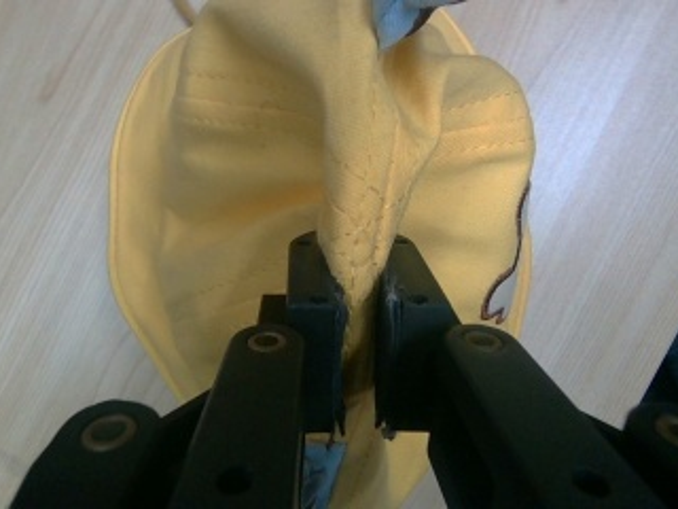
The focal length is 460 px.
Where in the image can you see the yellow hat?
[217,191]

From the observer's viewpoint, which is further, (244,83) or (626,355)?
(626,355)

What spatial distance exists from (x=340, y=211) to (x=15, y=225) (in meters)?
0.232

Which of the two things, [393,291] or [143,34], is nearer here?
[393,291]

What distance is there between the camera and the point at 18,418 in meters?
0.240

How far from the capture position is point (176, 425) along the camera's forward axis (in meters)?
0.063

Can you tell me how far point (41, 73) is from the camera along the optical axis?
23.6 centimetres

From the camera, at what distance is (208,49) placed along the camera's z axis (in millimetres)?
114

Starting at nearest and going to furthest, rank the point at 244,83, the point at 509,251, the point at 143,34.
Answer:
the point at 244,83
the point at 509,251
the point at 143,34

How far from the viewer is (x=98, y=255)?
9.39 inches

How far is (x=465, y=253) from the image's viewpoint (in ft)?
0.446

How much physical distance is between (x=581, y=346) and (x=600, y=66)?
14.1 centimetres

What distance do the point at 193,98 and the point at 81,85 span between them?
16.0 centimetres

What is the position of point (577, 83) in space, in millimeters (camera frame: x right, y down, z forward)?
(119, -86, 239)

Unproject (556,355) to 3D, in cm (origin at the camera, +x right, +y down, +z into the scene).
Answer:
(11.0, 5.1, 24.2)

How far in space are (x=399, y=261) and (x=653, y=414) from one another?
0.158 ft

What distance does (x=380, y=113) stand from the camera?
0.280 ft

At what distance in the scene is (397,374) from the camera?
0.269ft
